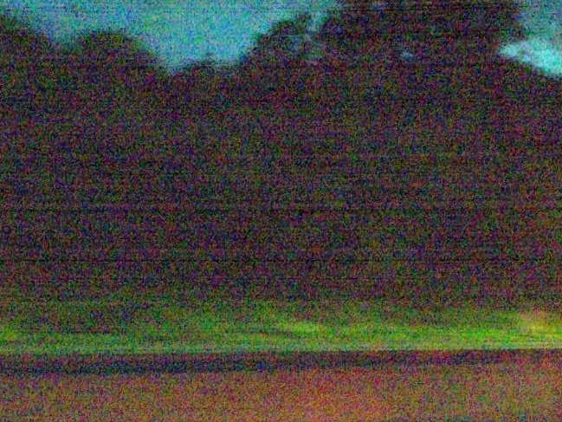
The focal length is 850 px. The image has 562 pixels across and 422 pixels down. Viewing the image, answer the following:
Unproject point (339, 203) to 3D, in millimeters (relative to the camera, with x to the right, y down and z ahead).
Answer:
(2444, -269, 37689)

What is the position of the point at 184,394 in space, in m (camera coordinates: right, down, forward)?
(-0.82, 1.49, 7.09)

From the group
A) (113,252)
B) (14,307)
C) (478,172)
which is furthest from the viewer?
(478,172)

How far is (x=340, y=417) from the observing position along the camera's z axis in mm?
8056

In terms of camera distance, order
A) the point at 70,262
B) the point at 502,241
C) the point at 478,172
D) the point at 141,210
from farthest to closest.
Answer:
the point at 478,172, the point at 502,241, the point at 141,210, the point at 70,262

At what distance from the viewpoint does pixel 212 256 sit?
33815mm

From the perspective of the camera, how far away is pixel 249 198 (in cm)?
3625

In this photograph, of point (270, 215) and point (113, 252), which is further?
point (270, 215)

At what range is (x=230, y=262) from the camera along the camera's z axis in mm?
35492

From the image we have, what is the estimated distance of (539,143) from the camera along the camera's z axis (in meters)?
76.2

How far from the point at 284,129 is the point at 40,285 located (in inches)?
986

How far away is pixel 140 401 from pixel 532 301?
42064mm

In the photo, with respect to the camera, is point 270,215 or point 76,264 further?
point 270,215

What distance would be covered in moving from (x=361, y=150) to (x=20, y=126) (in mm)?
22094

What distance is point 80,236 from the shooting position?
33081mm

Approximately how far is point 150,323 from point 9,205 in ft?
27.9

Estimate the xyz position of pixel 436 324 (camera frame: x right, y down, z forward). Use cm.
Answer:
(693, 496, 3917)

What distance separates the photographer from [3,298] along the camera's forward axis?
27.9 meters

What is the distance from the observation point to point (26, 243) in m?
30.1

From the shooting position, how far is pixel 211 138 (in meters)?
48.8

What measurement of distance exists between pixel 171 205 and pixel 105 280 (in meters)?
8.81

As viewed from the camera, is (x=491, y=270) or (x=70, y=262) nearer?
(x=70, y=262)

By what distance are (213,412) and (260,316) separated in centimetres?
2628
